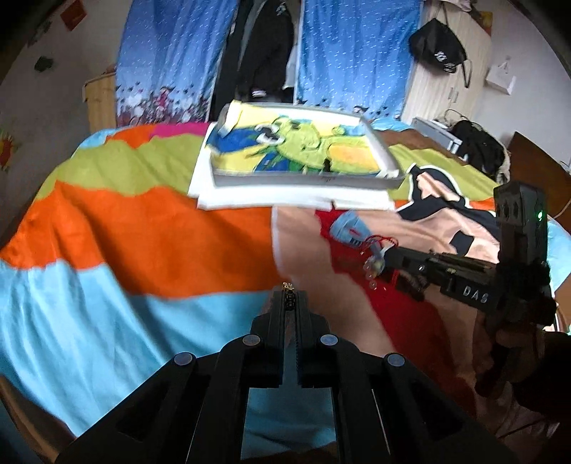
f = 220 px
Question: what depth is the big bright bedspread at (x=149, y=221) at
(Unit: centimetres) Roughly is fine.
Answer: 27 centimeters.

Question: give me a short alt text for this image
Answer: A gripper's view of a bed with a multicolored cover, with blue curtains behind it.

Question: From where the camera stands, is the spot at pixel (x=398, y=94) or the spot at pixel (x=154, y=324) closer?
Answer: The spot at pixel (x=154, y=324).

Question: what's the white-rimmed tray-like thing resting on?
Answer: the colorful bed cover

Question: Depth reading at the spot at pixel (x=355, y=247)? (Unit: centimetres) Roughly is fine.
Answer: 34 centimeters.

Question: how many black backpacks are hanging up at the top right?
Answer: There is one hanging there.

